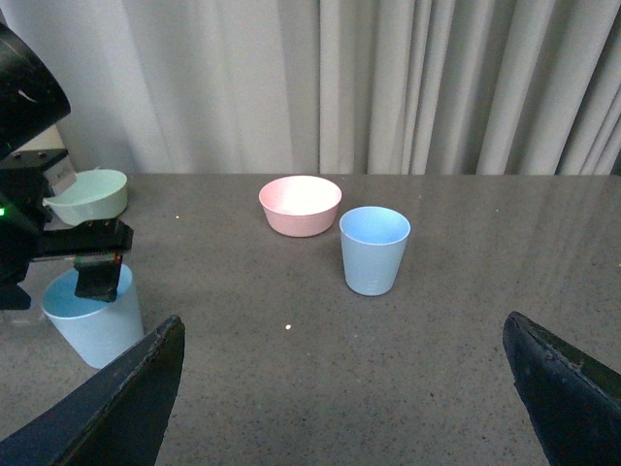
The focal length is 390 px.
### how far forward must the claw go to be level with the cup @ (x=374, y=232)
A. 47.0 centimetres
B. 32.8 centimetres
B

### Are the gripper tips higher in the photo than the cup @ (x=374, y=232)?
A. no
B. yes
A

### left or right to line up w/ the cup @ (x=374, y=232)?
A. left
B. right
B

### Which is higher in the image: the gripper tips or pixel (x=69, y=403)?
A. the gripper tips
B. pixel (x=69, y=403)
A

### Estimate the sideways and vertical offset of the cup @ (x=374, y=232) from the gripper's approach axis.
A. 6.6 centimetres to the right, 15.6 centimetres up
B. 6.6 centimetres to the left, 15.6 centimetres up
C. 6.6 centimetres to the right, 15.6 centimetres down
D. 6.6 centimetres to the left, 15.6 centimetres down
C

